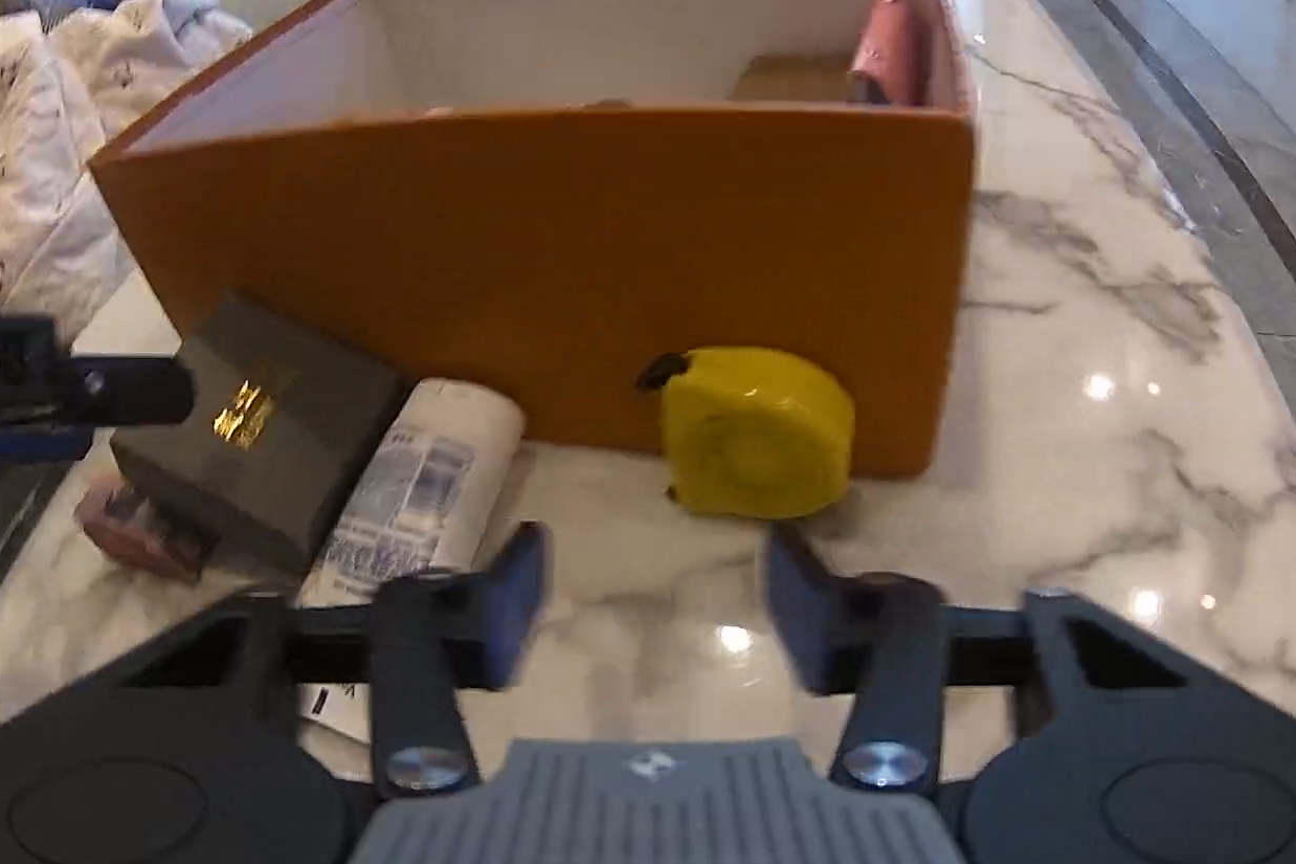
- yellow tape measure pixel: (x=756, y=435)
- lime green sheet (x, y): not in this picture
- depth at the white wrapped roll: 223 millimetres
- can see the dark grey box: true
